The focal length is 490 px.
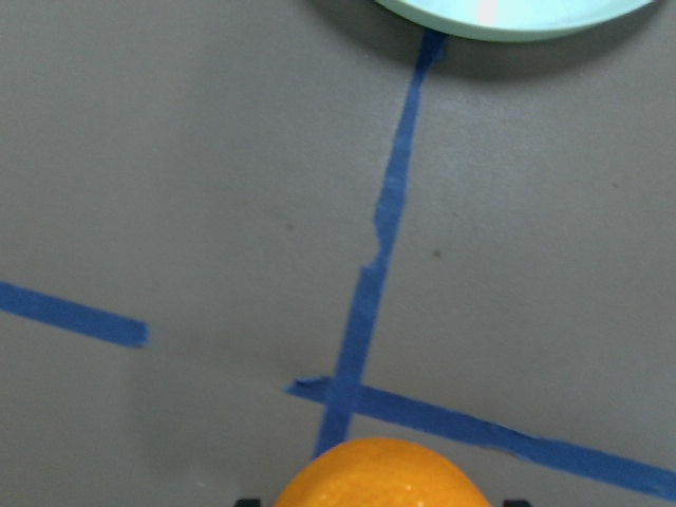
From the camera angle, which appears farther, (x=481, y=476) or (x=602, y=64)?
(x=602, y=64)

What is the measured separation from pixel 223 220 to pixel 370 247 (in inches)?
2.16

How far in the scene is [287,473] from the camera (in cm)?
16.5

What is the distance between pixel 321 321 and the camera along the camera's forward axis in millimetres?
174

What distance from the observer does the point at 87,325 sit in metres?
0.172

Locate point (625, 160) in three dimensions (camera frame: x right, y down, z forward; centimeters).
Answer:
(11.0, -3.5, 18.7)

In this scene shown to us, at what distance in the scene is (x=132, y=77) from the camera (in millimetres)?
189

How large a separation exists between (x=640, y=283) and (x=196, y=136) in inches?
6.83

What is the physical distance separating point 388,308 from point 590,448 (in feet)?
0.277

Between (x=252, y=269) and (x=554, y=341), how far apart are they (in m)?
0.111

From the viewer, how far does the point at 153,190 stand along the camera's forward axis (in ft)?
0.594

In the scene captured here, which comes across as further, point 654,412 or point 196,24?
point 196,24

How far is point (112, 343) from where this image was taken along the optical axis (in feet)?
0.562

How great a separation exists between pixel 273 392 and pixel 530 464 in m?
0.092

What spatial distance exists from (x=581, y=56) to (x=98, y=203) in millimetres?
195

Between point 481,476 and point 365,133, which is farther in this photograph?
point 365,133

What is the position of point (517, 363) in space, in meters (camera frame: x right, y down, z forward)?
(0.063, 0.040, 0.173)

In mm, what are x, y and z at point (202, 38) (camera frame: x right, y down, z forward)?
(-54, -84, 192)

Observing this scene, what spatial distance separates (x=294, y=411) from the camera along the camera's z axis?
0.554 feet

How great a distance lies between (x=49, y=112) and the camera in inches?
7.30

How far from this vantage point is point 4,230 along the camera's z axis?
177 mm
